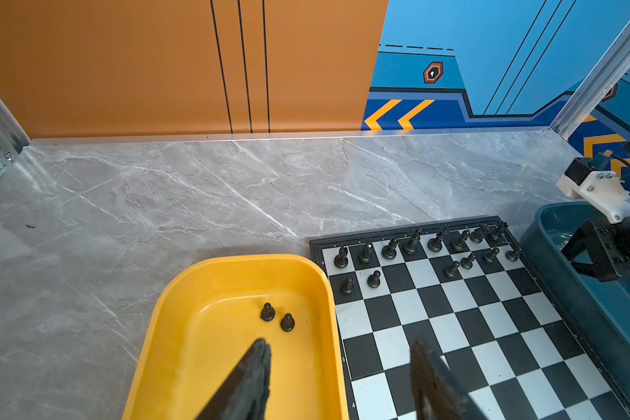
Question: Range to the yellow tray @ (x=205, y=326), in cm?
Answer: 29.8 cm, roughly.

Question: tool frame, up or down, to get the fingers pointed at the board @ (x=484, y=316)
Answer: Move the gripper down.

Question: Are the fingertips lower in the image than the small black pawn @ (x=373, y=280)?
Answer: Yes.

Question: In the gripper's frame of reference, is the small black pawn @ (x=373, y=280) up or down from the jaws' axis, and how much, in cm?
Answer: Move the gripper 14.8 cm down.

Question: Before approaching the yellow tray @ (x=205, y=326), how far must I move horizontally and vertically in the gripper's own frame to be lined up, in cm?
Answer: Move 14.4 cm left and 16.3 cm down.

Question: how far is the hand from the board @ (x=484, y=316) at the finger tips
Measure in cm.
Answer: Approximately 31.2 cm.

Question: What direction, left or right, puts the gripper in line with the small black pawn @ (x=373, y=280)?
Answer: The small black pawn @ (x=373, y=280)? right.

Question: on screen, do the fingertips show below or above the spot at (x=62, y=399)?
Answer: The fingertips appear above the spot at (x=62, y=399) in the photo.

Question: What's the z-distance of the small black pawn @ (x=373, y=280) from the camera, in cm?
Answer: I'd say 33.5 cm.

